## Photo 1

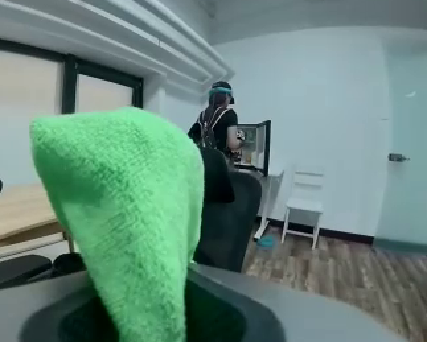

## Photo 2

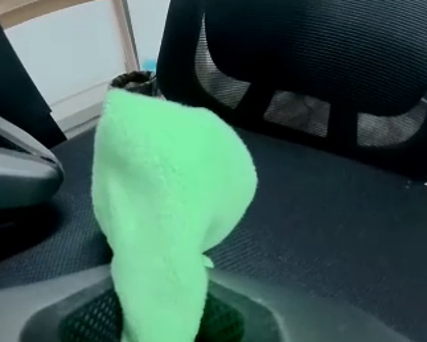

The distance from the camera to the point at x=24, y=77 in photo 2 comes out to 14 cm.
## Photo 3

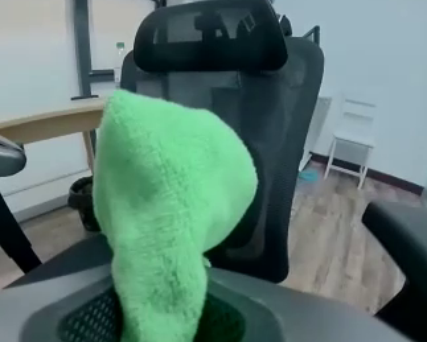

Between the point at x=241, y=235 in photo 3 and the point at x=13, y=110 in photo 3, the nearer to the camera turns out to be the point at x=241, y=235 in photo 3.
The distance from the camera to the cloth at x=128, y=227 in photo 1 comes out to 6 cm.
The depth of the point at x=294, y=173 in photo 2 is 22 cm.
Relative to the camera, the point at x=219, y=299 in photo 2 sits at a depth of 8 cm.
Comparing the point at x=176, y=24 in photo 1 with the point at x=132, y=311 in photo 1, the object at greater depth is the point at x=176, y=24 in photo 1.
